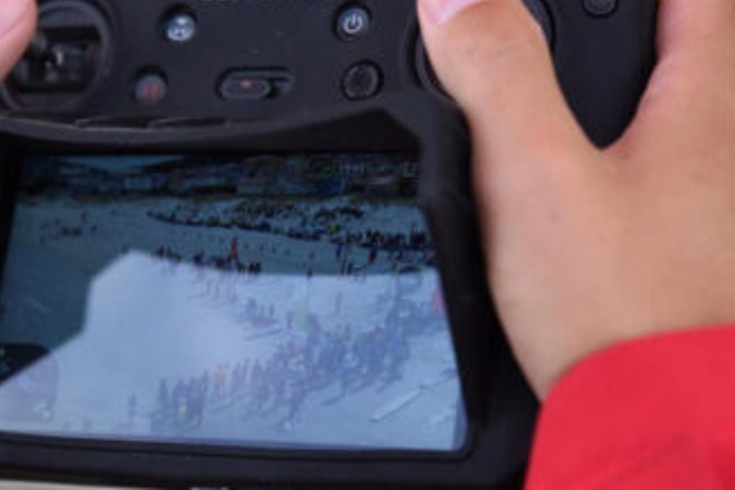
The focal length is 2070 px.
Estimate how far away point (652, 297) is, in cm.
45.9
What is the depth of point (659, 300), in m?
0.459
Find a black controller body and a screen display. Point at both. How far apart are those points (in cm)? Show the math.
Black controller body: pixel (309, 32), depth ≈ 55.4 cm
Screen display: pixel (221, 306), depth ≈ 53.0 cm
Gap across the image ≈ 7.6 cm
Depth gap = 55.4 - 53.0 = 2.4 cm
Distance = √(gap across the image² + depth gap²) = √(7.6² + 2.4²) = 8.0 cm
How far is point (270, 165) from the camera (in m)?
0.533
